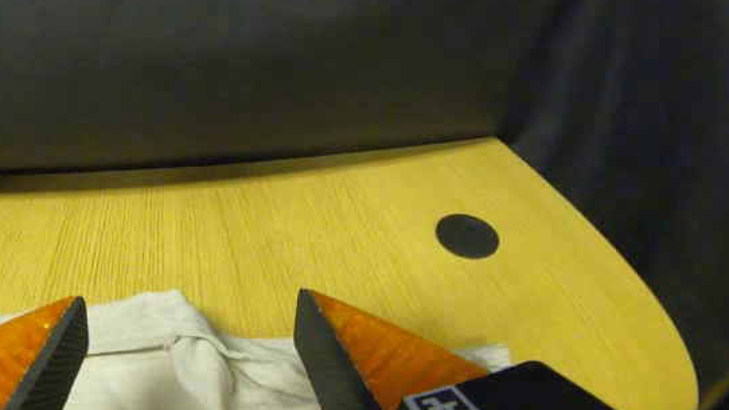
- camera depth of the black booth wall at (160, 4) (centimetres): 22.8
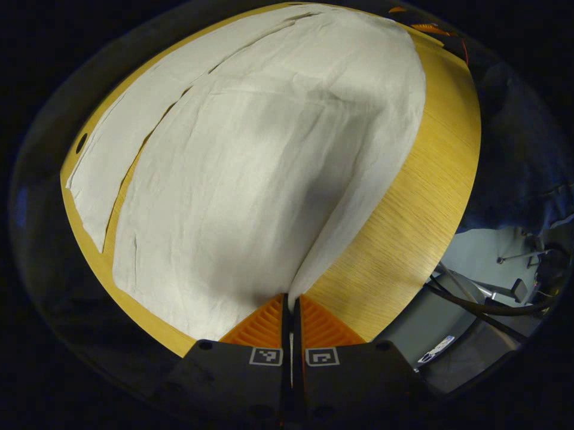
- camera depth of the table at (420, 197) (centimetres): 12.9
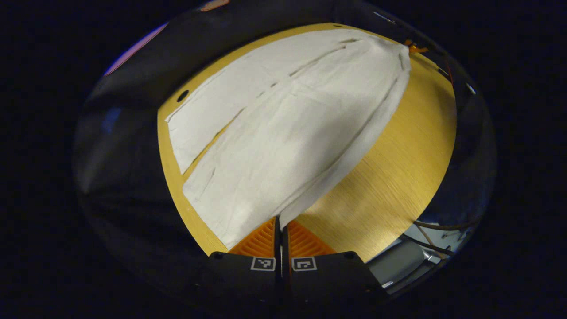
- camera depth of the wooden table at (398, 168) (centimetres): 14.1
